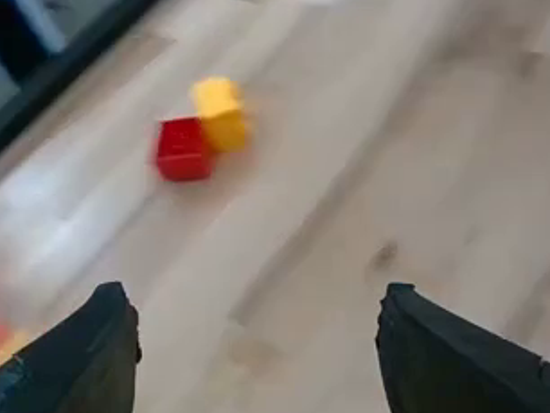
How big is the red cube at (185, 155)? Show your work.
Physical size ≈ 3.7 cm
Edges: (185, 119), (185, 180)
Apparent size = 180 − 119 = 61 px
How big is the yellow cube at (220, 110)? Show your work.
Physical size ≈ 4.5 cm
Edges: (210, 77), (233, 149)
Apparent size = √((233 − 210)² + (149 − 77)²) = 76 px
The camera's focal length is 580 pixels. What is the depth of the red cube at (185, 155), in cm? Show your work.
Distance from the camera = focal length × physical size ÷ apparent size = 580 × 3.7 ÷ 61 = 35.2 cm
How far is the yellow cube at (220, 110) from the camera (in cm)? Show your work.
Distance from the camera = focal length × physical size ÷ apparent size = 580 × 4.5 ÷ 76 = 34.3 cm
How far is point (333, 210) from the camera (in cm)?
30.9
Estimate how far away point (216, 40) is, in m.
0.42
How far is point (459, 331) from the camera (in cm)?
8.3
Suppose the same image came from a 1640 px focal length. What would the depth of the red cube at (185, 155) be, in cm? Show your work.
Distance from the camera = focal length × physical size ÷ apparent size = 1640 × 3.7 ÷ 61 = 99.5 cm
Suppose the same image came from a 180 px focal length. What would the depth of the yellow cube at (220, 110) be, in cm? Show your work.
Distance from the camera = focal length × physical size ÷ apparent size = 180 × 4.5 ÷ 76 = 10.7 cm
